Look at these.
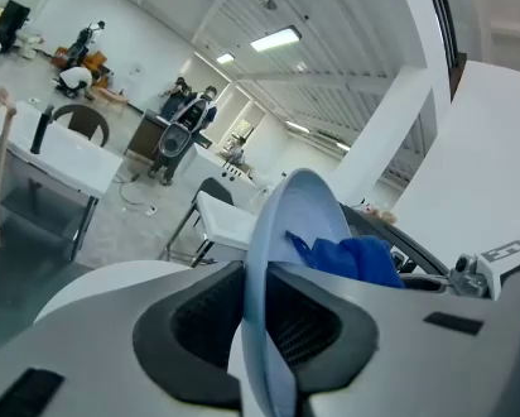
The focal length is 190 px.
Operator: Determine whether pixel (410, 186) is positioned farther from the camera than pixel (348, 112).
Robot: No
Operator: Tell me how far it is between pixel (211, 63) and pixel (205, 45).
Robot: ~0.51 metres
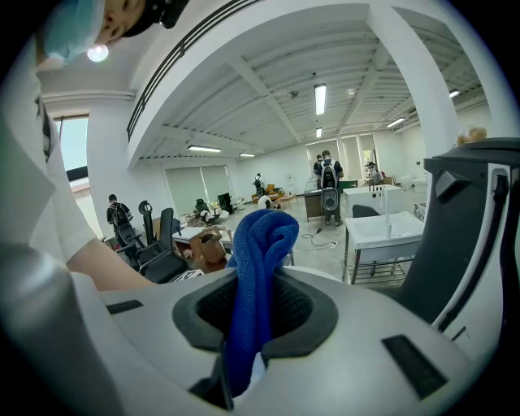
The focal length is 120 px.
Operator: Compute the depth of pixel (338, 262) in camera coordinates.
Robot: It's about 1.46 metres away.
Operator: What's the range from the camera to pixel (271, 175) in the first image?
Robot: Its depth is about 4.92 metres.
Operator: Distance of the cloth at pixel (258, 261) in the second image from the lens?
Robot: I'd say 0.09 metres.
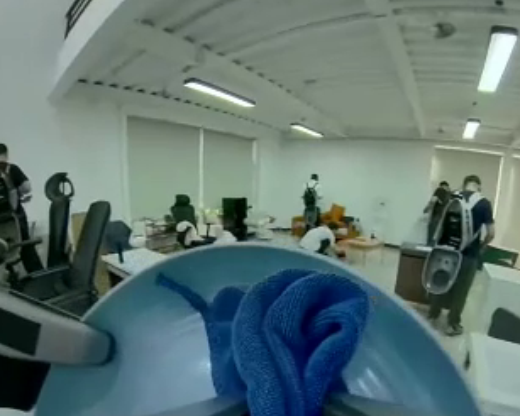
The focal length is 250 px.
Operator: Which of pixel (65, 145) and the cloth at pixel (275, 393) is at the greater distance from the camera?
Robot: That's pixel (65, 145).
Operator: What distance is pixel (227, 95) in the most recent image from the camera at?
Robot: It's 3.53 metres away.
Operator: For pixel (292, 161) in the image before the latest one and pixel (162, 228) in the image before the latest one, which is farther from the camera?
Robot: Pixel (292, 161) in the image before the latest one is deeper.
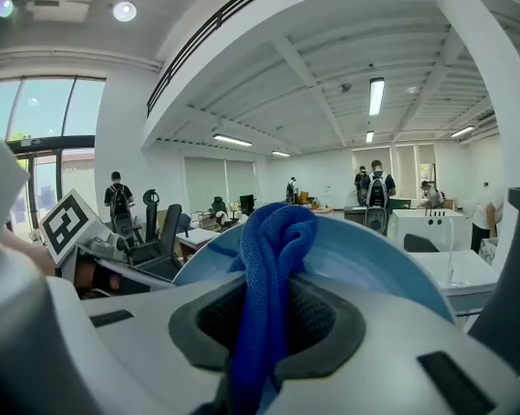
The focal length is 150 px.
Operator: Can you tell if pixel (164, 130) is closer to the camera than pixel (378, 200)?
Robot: No
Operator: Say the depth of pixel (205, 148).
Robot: Maybe 4.48 metres.
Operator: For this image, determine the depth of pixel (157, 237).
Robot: The depth is 1.54 metres.
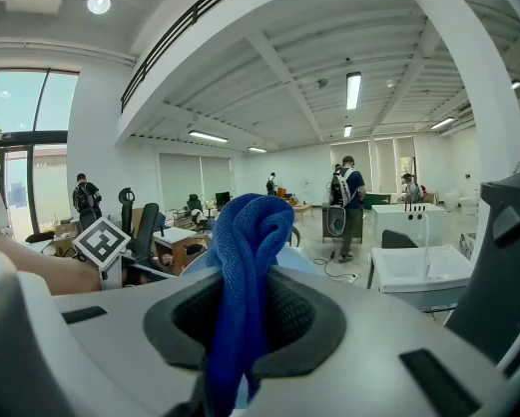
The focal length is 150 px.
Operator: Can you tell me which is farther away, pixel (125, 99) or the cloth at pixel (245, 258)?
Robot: Pixel (125, 99) lies farther out.
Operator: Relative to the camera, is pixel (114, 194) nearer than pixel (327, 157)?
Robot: Yes
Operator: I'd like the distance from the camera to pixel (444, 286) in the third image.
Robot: The depth is 1.83 metres.
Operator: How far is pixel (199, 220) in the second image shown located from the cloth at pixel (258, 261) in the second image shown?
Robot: Around 4.94 metres, point to point.
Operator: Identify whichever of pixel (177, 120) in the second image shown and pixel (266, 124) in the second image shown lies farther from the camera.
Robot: It would be pixel (266, 124) in the second image shown.
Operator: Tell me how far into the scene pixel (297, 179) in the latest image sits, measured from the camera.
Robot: Maybe 5.35 metres.
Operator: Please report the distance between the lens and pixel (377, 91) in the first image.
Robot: That's 1.82 metres.
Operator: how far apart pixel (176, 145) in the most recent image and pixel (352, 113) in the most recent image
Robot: Best guess: 5.16 metres.
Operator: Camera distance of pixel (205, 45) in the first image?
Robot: Pixel (205, 45) in the first image sits about 3.59 metres away.
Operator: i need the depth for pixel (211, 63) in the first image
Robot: 4.02 metres from the camera.
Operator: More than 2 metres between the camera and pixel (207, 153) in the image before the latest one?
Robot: Yes
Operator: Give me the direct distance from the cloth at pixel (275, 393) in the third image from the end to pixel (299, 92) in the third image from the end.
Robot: I get 4.49 metres.
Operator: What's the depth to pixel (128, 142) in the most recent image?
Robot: It's 2.83 metres away.
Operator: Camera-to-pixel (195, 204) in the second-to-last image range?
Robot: Depth: 4.49 metres.
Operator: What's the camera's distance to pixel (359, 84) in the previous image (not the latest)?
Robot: Maybe 1.57 metres.
